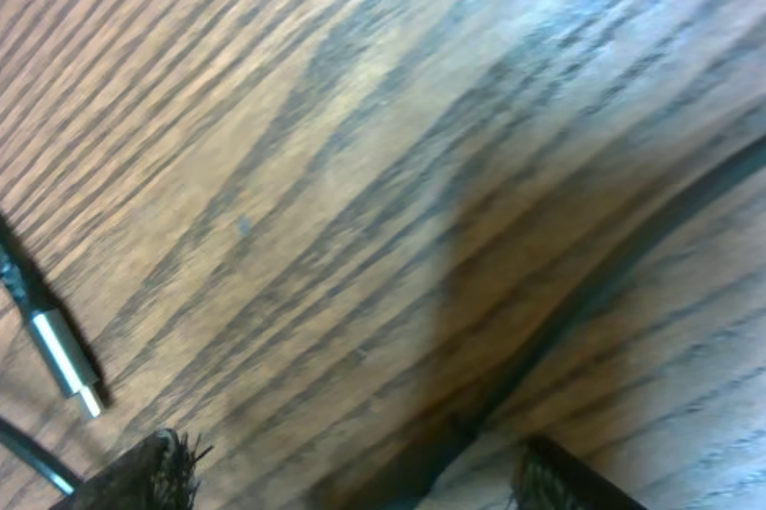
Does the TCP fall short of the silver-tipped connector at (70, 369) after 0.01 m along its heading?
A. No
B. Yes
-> B
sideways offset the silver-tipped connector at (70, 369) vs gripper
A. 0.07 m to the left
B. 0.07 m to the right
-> A
